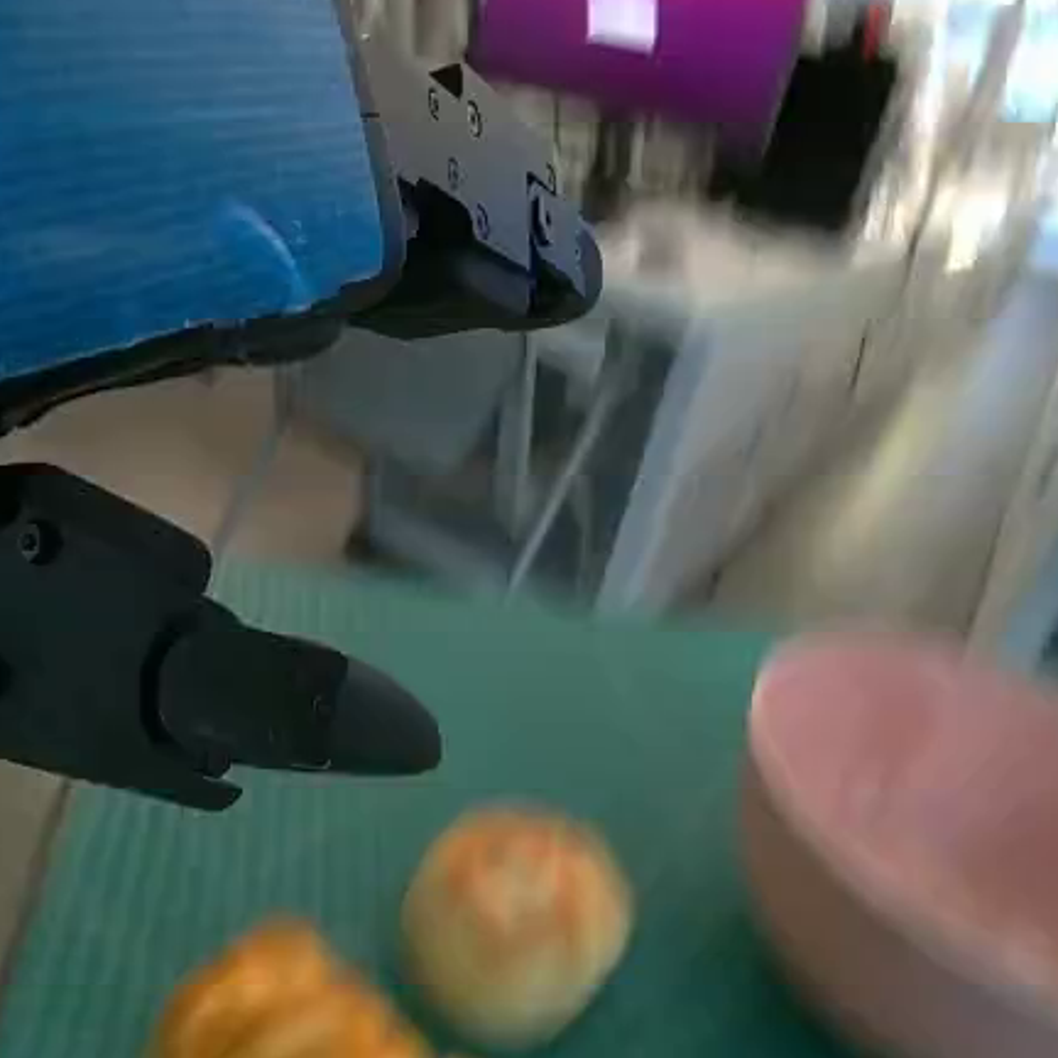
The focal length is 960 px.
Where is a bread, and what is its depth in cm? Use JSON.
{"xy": [520, 897], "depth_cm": 30.4}
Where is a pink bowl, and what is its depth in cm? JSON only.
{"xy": [973, 836], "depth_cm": 41.5}
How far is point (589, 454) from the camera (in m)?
1.218
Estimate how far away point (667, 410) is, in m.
1.142
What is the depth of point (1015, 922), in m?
0.390
